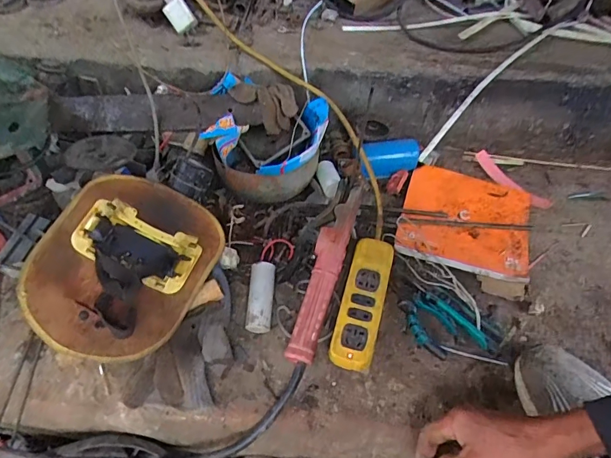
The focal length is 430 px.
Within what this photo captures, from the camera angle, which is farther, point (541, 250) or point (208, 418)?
point (541, 250)

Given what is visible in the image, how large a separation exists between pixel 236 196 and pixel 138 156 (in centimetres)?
16.6

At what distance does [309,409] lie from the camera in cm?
57.0

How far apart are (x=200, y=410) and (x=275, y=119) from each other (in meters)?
0.448

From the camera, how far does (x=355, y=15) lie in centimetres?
77.1

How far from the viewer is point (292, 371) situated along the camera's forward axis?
0.590 meters

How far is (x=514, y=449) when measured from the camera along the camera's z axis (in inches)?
16.57

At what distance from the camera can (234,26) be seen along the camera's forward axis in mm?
782

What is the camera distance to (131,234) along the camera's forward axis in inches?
23.67

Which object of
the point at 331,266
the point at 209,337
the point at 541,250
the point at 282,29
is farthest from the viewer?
the point at 282,29

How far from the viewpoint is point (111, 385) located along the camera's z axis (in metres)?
0.561

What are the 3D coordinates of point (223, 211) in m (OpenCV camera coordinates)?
(-0.134, -0.028, 0.706)

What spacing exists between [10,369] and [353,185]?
0.540m

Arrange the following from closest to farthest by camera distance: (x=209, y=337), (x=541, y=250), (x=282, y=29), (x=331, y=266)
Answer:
(x=209, y=337) < (x=331, y=266) < (x=541, y=250) < (x=282, y=29)

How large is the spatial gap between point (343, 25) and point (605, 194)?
0.556m

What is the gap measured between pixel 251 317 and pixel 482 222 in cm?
40.3

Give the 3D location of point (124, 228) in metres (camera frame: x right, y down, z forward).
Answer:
(-0.251, -0.001, 0.600)

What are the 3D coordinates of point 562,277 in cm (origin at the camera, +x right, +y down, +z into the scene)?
(39.9, 7.6, 66.9)

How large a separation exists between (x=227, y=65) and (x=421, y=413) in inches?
24.14

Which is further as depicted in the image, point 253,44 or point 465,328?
point 253,44

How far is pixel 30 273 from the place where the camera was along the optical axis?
540mm

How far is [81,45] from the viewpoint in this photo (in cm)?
76.0
